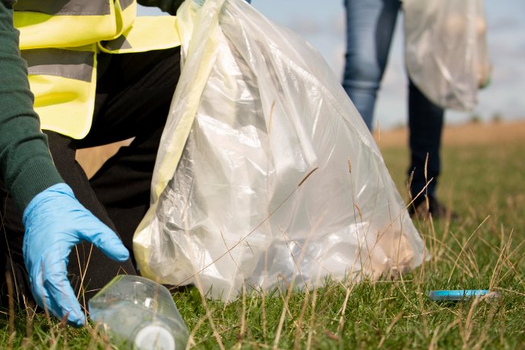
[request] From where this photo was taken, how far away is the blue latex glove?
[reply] 1.38 m
